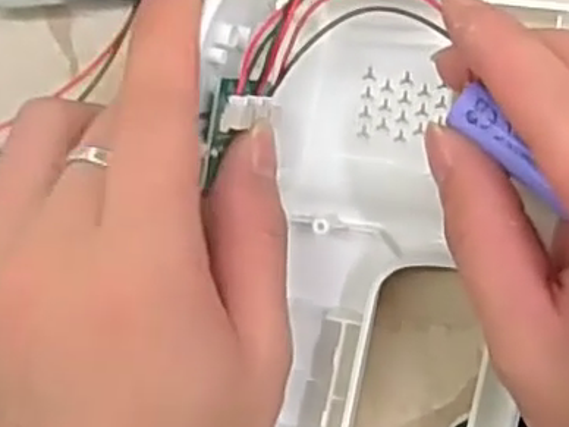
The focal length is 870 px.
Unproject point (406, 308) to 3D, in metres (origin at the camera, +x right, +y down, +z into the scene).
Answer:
(0.040, 0.030, 0.276)

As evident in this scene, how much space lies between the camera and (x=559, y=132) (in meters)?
0.178

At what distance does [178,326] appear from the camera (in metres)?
0.213

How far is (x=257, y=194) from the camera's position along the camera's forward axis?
244 mm

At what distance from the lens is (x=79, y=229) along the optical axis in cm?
21.3

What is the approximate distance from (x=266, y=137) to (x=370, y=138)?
4.3 centimetres

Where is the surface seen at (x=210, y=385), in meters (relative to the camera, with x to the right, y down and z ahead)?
(-0.016, 0.041, 0.216)

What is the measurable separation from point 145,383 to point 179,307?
0.019 meters

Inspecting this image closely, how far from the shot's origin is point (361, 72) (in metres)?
0.277

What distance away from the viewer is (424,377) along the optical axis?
277 millimetres

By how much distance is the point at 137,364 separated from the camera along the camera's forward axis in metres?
0.208

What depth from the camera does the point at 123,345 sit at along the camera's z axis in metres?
0.208

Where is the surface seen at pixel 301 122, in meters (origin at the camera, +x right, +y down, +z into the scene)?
(0.007, -0.028, 0.281)

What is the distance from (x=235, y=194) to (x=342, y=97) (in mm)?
58

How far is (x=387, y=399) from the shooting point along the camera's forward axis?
0.914 ft
